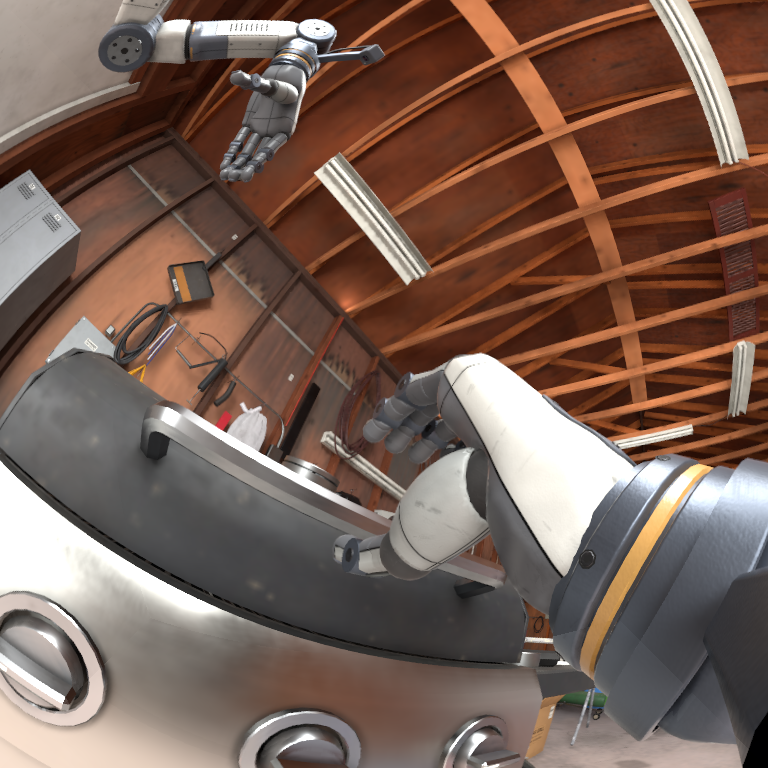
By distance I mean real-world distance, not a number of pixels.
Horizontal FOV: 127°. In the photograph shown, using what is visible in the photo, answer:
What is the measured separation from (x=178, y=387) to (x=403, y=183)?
8.171ft

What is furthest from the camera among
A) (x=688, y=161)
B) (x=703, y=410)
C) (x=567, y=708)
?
(x=703, y=410)

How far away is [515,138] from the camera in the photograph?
2.342 metres

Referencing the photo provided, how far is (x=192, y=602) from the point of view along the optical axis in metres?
0.153

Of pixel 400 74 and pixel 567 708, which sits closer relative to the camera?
pixel 400 74

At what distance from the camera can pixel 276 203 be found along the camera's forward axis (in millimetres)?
2793

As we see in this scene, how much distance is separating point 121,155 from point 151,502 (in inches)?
126.41

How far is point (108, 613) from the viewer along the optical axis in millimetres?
112

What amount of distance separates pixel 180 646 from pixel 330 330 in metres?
3.187

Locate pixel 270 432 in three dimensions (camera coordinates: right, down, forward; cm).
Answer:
(-87.8, 37.5, 256.4)

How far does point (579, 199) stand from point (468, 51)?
166.7 cm

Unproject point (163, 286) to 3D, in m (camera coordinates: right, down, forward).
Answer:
(-1.584, -0.701, 2.072)

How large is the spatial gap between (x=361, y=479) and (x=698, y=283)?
12.790 feet

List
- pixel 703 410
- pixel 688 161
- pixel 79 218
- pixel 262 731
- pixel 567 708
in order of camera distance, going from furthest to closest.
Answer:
pixel 703 410 → pixel 567 708 → pixel 688 161 → pixel 79 218 → pixel 262 731

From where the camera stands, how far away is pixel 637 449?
530.3cm

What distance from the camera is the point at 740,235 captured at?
4.853ft

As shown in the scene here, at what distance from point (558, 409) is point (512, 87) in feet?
11.463

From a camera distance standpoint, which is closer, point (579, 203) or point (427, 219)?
point (579, 203)

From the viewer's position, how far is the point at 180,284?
81.07 inches

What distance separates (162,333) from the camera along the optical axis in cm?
202.6

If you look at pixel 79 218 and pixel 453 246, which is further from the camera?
pixel 453 246

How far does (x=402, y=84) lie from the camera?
215.6cm

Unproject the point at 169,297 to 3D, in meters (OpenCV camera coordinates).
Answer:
(-1.538, -0.620, 2.101)
